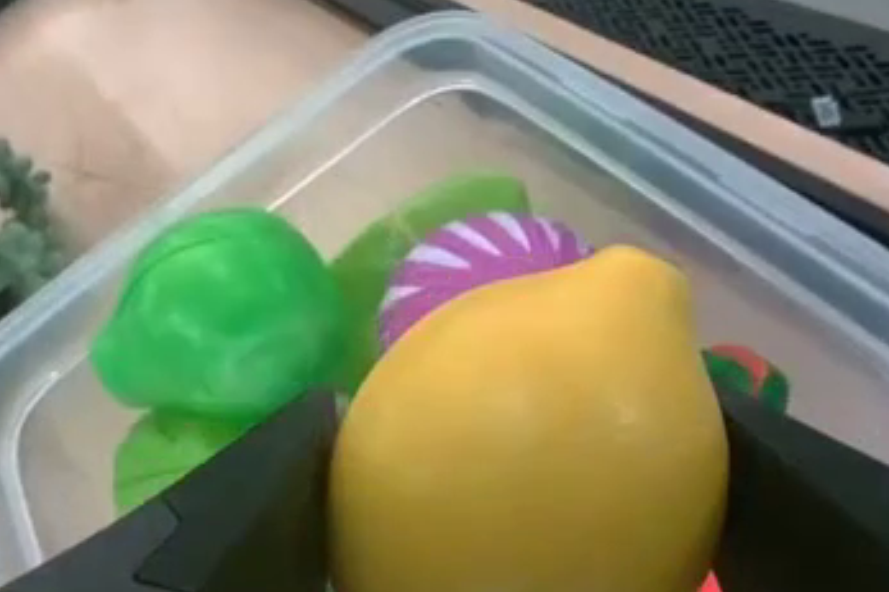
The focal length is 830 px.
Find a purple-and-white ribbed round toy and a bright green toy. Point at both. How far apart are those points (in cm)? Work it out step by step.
Purple-and-white ribbed round toy: at (490, 247), depth ≈ 16.7 cm
Bright green toy: at (216, 344), depth ≈ 17.7 cm
Difference in the image plane ≈ 6.1 cm
Depth difference = 17.7 - 16.7 = 1.0 cm
Straight-line distance = √(difference in the image plane² + depth difference²) = √(6.1² + 1.0²) = 6.2 cm
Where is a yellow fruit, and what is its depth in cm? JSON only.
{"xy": [529, 483], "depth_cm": 7.5}
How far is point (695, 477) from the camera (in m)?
0.081
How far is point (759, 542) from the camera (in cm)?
8.5
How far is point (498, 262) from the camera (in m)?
0.164
